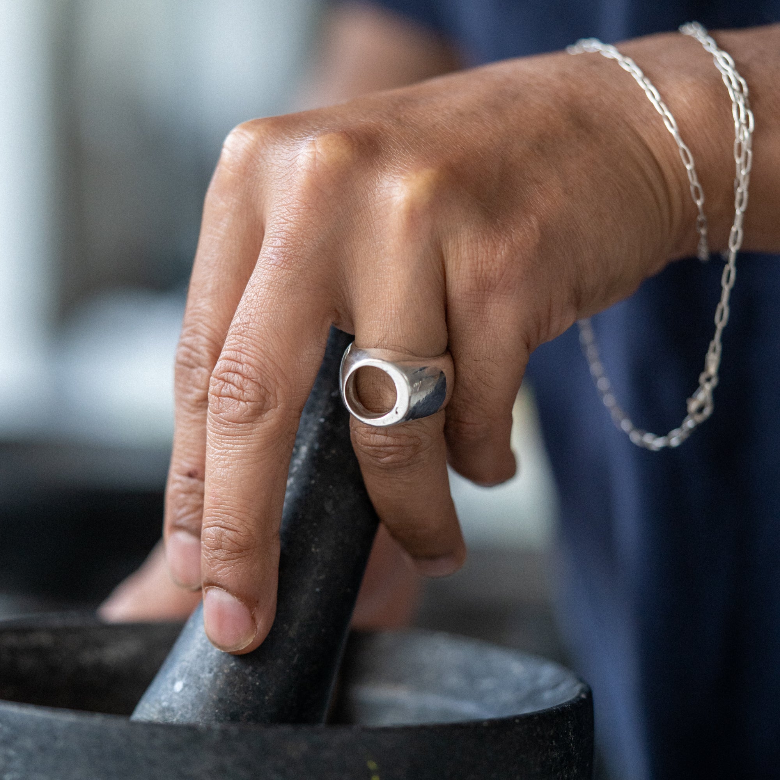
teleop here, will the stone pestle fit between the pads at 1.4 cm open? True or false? false
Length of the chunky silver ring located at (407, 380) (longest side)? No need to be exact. approximately 2 cm
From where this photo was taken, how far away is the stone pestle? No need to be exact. approximately 31 cm
